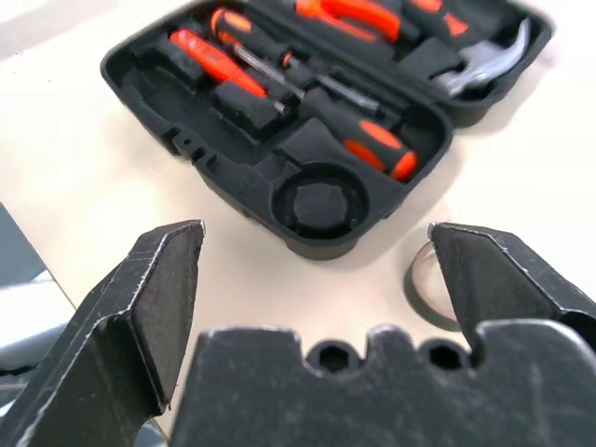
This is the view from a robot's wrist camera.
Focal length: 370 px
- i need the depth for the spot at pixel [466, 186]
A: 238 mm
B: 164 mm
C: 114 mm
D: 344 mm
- A: 238 mm
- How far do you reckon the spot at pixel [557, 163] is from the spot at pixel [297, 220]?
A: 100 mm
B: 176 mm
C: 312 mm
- B: 176 mm
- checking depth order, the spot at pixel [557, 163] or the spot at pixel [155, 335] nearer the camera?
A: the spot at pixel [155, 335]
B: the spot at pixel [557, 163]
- A: the spot at pixel [155, 335]
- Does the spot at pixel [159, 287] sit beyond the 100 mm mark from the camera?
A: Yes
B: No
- B: No
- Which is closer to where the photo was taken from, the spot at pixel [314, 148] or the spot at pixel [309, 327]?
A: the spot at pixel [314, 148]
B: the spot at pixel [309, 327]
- B: the spot at pixel [309, 327]
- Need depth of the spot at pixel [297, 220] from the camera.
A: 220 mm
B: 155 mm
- A: 220 mm
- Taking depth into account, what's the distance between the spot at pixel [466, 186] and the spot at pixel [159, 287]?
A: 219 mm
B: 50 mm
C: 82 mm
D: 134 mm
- A: 219 mm
